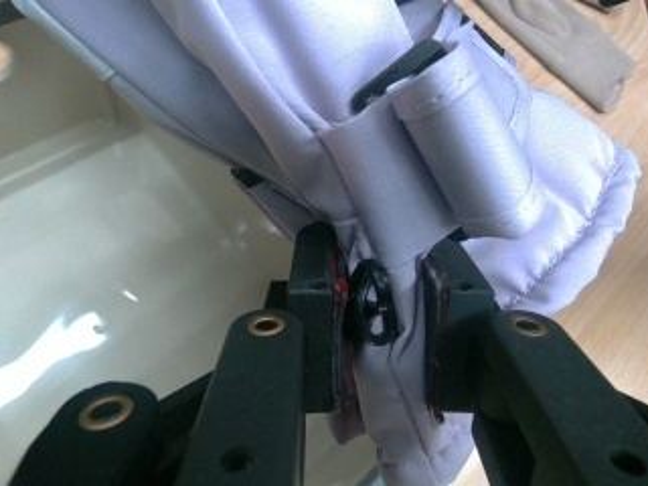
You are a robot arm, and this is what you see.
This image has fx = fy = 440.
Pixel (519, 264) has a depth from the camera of 167 millimeters.
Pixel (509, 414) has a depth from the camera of 70 millimeters.
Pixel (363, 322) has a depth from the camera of 86 millimeters.
